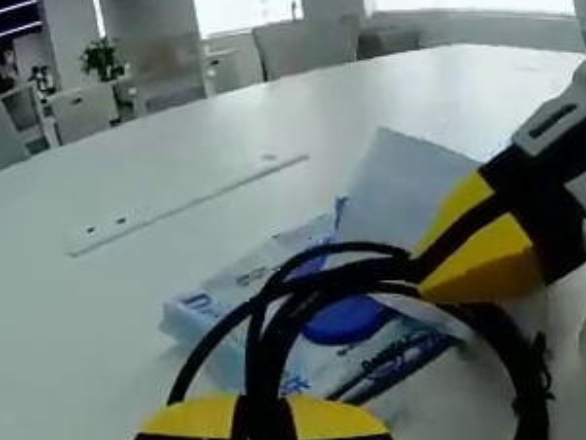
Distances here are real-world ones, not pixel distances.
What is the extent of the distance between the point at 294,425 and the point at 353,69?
45.78 inches

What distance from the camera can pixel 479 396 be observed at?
16.9 centimetres

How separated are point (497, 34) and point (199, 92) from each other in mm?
1998

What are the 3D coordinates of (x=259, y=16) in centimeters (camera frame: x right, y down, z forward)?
(-30.6, -195.1, 359.6)

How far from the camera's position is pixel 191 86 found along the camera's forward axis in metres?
2.713

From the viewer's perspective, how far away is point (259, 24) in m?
3.621

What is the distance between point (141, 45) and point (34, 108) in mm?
867

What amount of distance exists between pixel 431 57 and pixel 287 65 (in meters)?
0.654

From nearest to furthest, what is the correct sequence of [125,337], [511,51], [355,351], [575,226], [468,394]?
[575,226], [468,394], [355,351], [125,337], [511,51]

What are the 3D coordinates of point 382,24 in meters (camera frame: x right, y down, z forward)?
(0.643, -1.364, 2.604)

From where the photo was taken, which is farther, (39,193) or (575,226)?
(39,193)

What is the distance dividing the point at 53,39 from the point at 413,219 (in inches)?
239.06

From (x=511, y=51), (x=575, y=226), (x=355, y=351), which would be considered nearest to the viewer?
(x=575, y=226)

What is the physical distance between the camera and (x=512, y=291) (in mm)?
131

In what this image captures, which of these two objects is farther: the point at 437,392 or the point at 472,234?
the point at 437,392

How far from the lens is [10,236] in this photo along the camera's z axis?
409 mm

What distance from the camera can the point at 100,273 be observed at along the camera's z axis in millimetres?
315

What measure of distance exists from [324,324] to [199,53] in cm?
285.3

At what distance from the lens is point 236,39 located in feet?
11.812

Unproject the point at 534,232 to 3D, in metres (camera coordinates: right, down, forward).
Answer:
(0.083, 0.005, 0.123)

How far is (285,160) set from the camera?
498 millimetres

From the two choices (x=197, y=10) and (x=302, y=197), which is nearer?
(x=302, y=197)

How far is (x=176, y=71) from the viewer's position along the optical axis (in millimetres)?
2655
